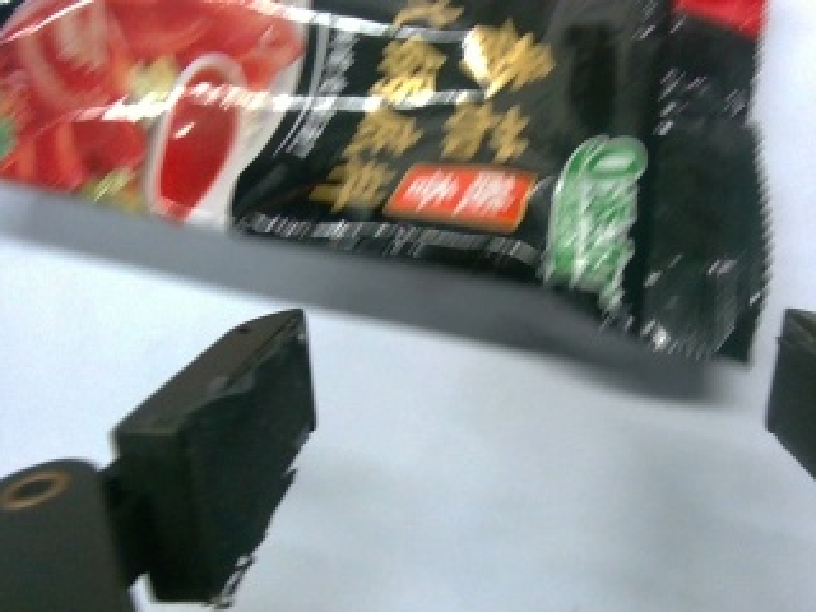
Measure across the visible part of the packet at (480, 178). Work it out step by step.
Actual span ≈ 19.0 cm
Opposite edges: (11, 178), (756, 178)
Span in the image = 756 - 11 = 745 px
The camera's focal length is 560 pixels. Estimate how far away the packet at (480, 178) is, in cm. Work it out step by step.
Depth = focal length · actual span / span in the image = 560 · 19.0 / 745 = 14.3 cm
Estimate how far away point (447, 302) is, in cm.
15.2
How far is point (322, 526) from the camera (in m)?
0.13
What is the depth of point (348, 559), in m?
0.13
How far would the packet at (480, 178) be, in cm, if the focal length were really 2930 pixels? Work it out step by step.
Depth = focal length · actual span / span in the image = 2930 · 19.0 / 745 = 74.7 cm
